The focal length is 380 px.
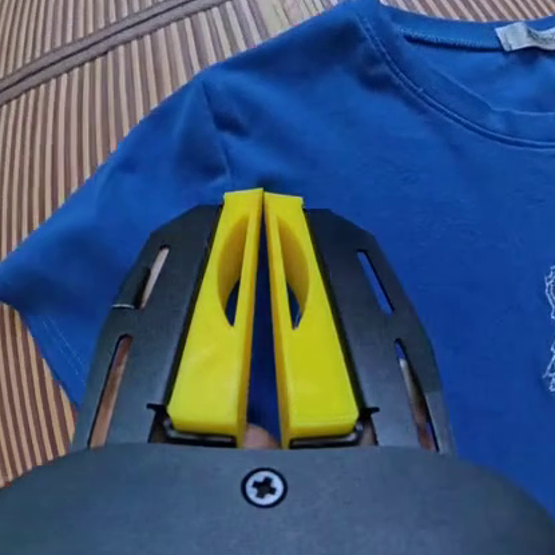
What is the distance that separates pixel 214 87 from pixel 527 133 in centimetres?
22.6

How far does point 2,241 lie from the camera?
0.277 meters

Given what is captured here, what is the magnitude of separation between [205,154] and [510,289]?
0.213 m

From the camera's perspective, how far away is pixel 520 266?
217 mm

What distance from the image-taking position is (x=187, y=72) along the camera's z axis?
276mm

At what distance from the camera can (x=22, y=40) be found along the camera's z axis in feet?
1.015

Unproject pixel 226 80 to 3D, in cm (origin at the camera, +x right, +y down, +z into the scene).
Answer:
(-3.3, -12.8, 22.3)

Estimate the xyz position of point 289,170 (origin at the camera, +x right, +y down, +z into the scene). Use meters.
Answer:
(0.008, -0.066, 0.226)

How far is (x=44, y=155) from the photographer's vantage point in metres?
0.283

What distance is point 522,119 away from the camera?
0.744 ft

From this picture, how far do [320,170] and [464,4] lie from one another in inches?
9.04

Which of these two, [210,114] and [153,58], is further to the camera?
[153,58]

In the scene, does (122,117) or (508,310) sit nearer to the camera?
(508,310)

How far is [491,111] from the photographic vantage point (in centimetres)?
22.9

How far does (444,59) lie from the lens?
0.234m

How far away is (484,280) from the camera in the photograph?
0.218 meters

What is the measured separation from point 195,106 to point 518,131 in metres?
0.229

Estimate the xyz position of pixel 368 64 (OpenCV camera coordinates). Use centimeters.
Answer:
(6.4, -14.1, 22.4)

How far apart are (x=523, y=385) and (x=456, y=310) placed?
0.070m

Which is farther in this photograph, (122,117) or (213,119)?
(122,117)

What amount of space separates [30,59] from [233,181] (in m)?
0.303
